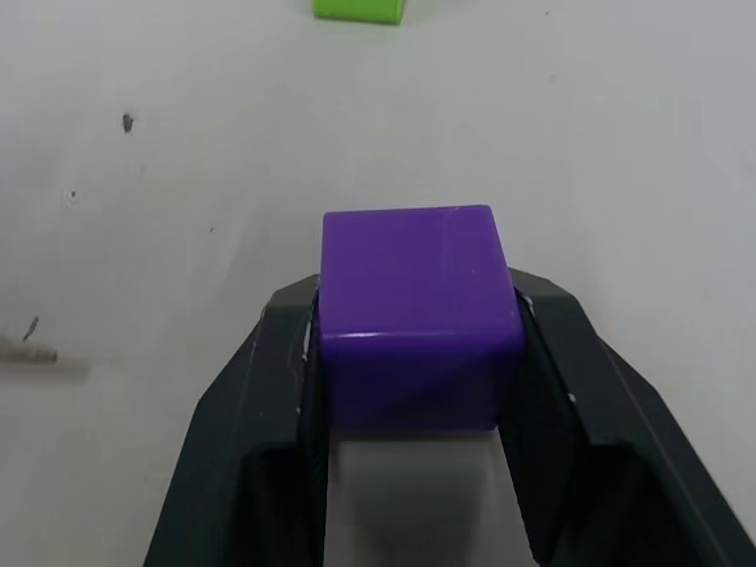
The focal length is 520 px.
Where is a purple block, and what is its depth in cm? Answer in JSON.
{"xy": [423, 330], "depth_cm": 7.1}
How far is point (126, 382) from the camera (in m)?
0.101
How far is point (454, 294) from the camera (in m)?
0.074
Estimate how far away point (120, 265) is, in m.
0.118
